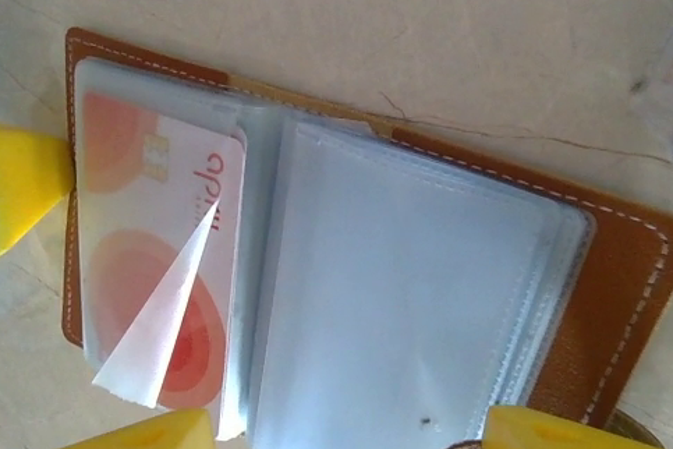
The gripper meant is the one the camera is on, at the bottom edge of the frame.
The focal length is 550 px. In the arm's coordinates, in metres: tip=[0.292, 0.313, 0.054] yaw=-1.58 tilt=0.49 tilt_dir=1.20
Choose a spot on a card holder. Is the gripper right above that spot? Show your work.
Card holder: pixel (428, 297)
Where the gripper would land: (403, 361)
Offset right in the picture ~ 0.005 m
Offset up in the picture ~ 0.016 m
Picture right, in the arm's axes = (cos(yaw), sin(yaw)) = (cos(-1.58), sin(-1.58)) = (-0.009, -1.000)
Picture up, in the arm's axes = (-sin(yaw), cos(yaw)) = (1.000, -0.009)
Move = offset right * picture right + offset up * picture up = 0.005 * (-0.009, -1.000) + 0.016 * (1.000, -0.009) = (0.016, -0.005) m
Goal = tip + move = (0.292, 0.313) + (0.016, -0.005) = (0.308, 0.308) m
Length of the move = sqrt(0.016**2 + (-0.005)**2) = 0.017 m
Lined up (within 0.02 m)? 0.017 < 0.02, so yes
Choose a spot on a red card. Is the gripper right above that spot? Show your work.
Red card: pixel (156, 241)
Where the gripper would land: (403, 361)
Offset right in the picture ~ -0.068 m
Offset up in the picture ~ 0.016 m
Picture right, in the arm's axes = (cos(yaw), sin(yaw)) = (cos(-1.58), sin(-1.58)) = (-0.009, -1.000)
Picture up, in the arm's axes = (-sin(yaw), cos(yaw)) = (1.000, -0.009)
Move = offset right * picture right + offset up * picture up = -0.068 * (-0.009, -1.000) + 0.016 * (1.000, -0.009) = (0.017, 0.068) m
Goal = tip + move = (0.292, 0.313) + (0.017, 0.068) = (0.309, 0.381) m
Length of the move = sqrt(0.017**2 + 0.068**2) = 0.070 m
Lined up (within 0.02 m)? 0.070 >= 0.02, so no
